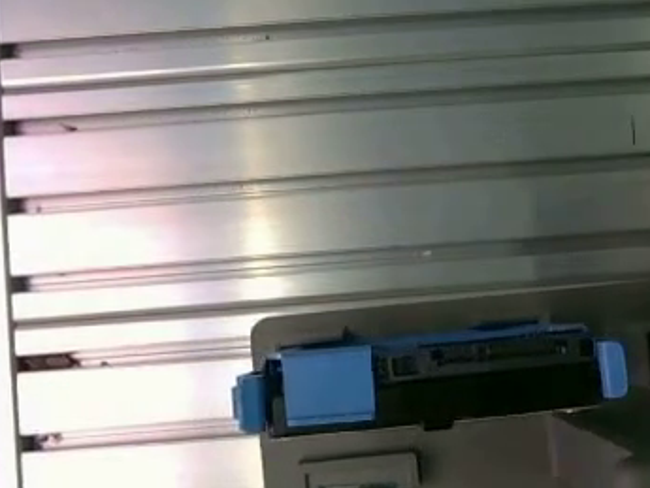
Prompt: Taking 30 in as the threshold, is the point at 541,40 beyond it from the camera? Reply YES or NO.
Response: NO.

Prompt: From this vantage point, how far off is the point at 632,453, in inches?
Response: Its depth is about 9.4 in.

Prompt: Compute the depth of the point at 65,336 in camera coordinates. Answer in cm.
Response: 38.8 cm, roughly.

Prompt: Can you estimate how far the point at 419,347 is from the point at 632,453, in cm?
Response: Approximately 8.5 cm.

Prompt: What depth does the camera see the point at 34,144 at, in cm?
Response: That's 40.0 cm.

